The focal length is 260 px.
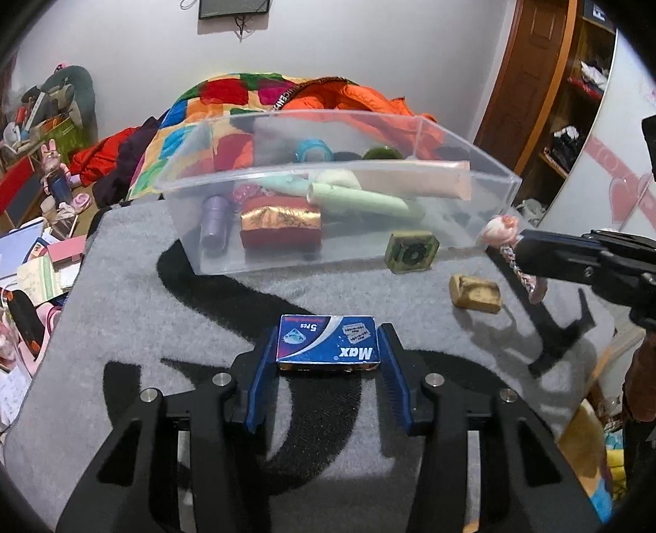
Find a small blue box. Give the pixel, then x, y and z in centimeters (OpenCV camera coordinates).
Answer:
[328,344], at (0.0, 3.7, 11.8)

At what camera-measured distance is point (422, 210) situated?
160 mm

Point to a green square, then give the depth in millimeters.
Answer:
[411,252], 174 millimeters

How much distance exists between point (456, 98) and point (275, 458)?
246.5 cm

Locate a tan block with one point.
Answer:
(475, 292)

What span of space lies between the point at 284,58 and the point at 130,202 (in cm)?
157.0

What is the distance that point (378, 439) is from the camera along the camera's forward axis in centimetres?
9.7

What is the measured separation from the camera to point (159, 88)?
3.395 feet

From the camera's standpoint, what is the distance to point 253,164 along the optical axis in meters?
0.259

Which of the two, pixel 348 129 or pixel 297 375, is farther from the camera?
pixel 348 129

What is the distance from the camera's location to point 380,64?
1346 millimetres

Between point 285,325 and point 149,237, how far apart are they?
0.501 feet

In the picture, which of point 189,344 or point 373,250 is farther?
point 373,250

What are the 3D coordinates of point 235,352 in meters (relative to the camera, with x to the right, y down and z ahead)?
(-0.049, 0.045, 0.124)

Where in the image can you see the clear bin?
(287,251)

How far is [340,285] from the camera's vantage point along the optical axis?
0.543 feet

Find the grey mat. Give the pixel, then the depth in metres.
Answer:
(133, 314), 0.130 metres

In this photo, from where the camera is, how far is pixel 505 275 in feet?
0.620

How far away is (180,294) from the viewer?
0.145m

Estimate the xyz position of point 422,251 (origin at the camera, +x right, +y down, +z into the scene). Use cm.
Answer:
(6.8, -1.1, 17.5)

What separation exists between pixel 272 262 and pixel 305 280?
2.5 cm

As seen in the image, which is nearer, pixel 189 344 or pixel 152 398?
pixel 152 398
